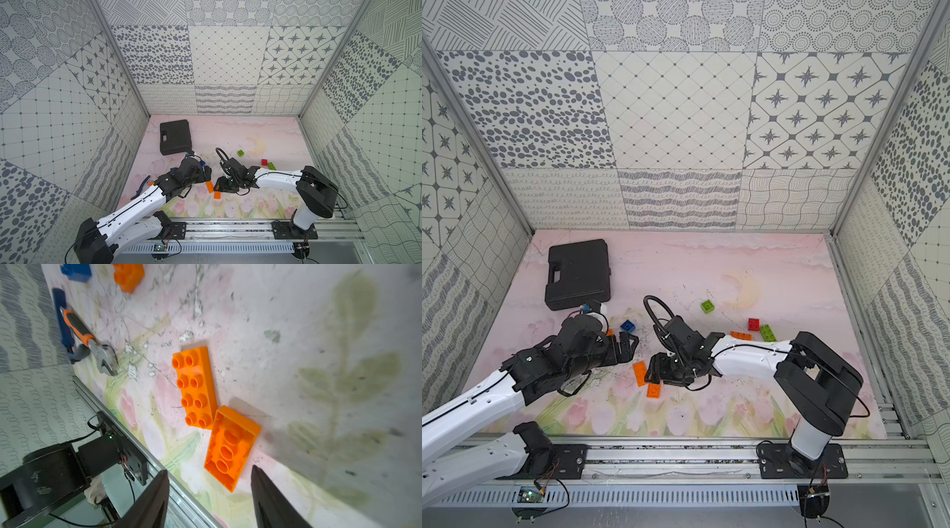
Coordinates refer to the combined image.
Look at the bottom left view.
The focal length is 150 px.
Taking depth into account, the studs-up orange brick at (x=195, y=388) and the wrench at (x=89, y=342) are 9 inches apart.
